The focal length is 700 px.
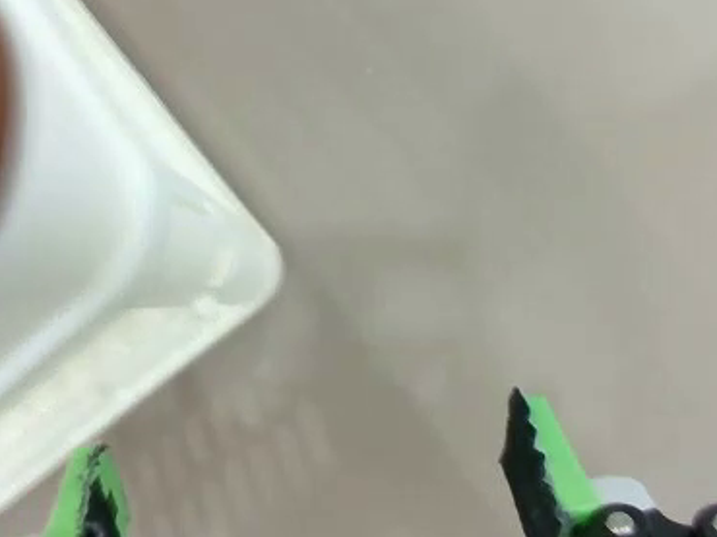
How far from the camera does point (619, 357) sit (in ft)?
0.796

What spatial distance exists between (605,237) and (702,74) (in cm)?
7.9

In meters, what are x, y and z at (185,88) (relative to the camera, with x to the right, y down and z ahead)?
(-0.063, -0.066, 0.247)

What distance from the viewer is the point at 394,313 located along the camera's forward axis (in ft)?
0.798

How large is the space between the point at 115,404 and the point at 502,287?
0.465 ft

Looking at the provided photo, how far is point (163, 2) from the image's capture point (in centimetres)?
24.9

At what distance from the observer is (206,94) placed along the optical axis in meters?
0.247

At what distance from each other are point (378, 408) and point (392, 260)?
0.051 m

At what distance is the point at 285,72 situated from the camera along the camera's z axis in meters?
0.247

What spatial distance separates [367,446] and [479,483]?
4.3cm

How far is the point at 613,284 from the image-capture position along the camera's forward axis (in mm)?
244

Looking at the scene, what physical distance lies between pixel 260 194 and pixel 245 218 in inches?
0.49

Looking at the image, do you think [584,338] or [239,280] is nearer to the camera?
[239,280]

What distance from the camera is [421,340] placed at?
243 millimetres

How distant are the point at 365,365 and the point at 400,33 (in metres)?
0.120

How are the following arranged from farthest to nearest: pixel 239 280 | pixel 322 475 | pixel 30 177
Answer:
1. pixel 322 475
2. pixel 239 280
3. pixel 30 177

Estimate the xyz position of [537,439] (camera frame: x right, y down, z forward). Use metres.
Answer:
(0.036, 0.034, 0.136)

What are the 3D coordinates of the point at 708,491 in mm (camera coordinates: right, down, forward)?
(137, 86, 240)

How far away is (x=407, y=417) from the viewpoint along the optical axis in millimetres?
241

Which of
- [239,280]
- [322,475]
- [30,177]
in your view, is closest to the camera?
[30,177]

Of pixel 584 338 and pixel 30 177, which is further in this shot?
pixel 584 338

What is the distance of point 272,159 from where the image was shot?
0.806ft

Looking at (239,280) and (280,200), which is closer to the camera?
(239,280)
